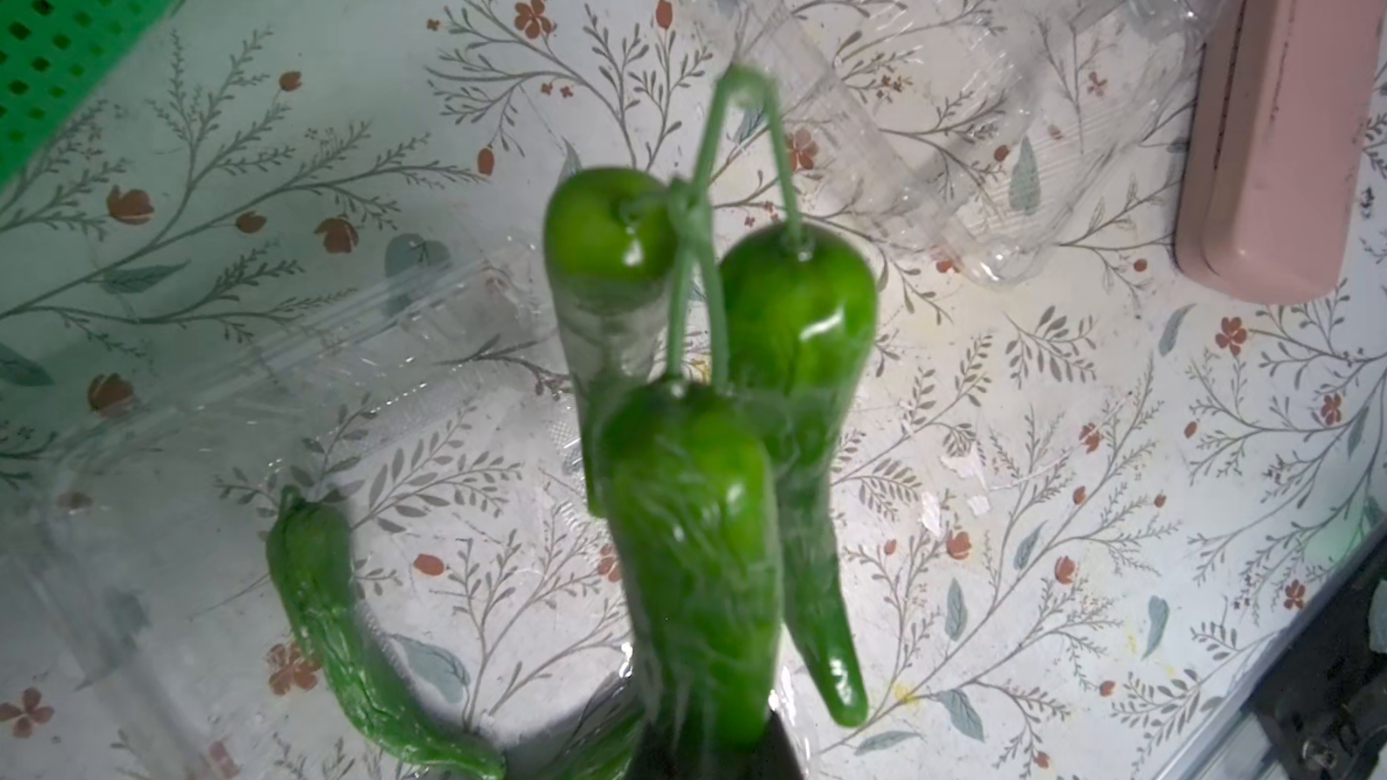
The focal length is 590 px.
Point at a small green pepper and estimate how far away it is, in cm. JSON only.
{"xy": [309, 543], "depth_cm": 16.8}
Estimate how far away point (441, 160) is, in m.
0.197
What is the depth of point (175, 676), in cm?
17.8
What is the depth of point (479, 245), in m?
0.200
